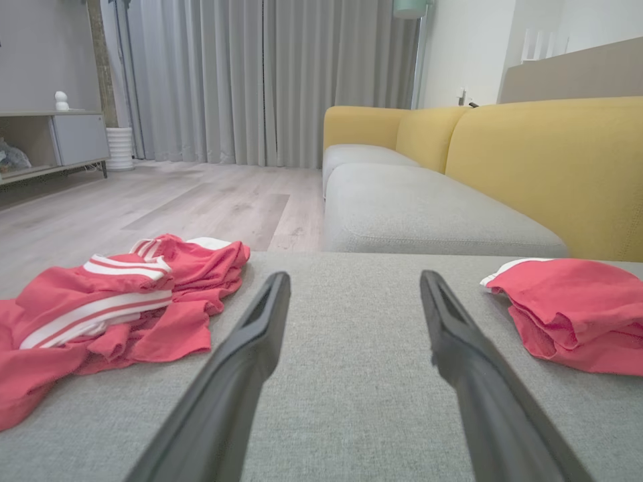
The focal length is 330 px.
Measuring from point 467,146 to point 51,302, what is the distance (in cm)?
153.2

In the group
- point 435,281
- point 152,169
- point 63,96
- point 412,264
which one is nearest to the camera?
point 435,281

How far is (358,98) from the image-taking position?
3.55 meters

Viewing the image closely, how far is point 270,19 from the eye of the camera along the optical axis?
3315mm

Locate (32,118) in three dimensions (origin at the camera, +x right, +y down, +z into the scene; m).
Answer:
(-1.789, -0.762, 2.148)

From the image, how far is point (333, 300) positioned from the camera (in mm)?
349

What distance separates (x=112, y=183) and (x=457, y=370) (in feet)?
9.94

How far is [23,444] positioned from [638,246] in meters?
0.98

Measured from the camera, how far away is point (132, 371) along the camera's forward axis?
0.26m

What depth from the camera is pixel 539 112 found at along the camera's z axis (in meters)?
0.98

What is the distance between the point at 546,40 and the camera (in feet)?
5.22

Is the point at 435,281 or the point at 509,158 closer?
the point at 435,281

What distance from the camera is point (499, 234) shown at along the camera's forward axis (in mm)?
713

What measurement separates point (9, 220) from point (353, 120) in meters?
2.41

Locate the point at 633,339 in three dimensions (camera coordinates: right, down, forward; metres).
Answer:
(0.253, 0.079, 0.233)

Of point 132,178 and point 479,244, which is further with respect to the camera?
point 132,178

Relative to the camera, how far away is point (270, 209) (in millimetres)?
2113

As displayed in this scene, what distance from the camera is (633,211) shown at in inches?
24.69

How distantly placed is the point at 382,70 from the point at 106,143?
2.65 m

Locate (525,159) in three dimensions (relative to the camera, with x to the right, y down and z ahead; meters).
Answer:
(0.655, -0.264, 1.001)

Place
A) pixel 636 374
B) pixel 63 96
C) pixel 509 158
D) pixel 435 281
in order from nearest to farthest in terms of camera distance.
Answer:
pixel 435 281
pixel 636 374
pixel 509 158
pixel 63 96

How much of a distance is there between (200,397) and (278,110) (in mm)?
3825
